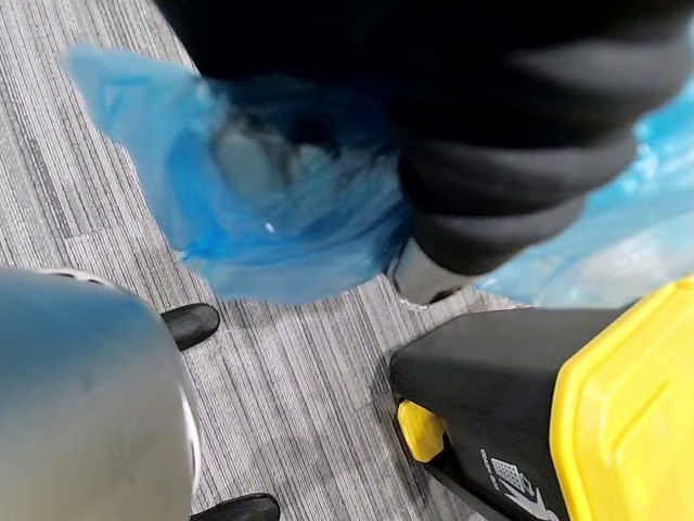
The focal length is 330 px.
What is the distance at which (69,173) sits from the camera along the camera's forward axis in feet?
1.673

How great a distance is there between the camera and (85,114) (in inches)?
20.70

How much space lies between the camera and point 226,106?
72 millimetres

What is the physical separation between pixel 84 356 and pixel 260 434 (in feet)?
1.659

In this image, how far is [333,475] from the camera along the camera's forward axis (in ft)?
2.014

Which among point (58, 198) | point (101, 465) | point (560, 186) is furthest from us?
point (58, 198)

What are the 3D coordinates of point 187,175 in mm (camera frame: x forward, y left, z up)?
(86, 45, 25)

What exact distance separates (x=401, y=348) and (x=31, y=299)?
59.6 cm

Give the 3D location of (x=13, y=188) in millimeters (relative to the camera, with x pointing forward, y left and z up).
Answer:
(479, 513, 121)

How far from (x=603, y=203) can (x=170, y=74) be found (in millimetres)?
110

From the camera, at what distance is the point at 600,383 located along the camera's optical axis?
300 mm

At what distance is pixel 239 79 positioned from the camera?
66mm

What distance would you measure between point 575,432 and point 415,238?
1.051 feet

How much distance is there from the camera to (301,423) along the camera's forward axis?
0.602 m

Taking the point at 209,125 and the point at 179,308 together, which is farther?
the point at 179,308

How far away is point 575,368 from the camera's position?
309 mm

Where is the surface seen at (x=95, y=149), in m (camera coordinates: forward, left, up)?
(0.527, 0.424, 0.195)

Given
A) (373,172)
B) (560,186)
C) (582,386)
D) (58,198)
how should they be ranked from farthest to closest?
(58,198) > (582,386) > (373,172) > (560,186)

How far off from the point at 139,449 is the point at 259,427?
477 mm

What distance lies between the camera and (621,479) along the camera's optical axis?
285 millimetres

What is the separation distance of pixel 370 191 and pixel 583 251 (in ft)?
0.214

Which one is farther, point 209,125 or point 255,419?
point 255,419
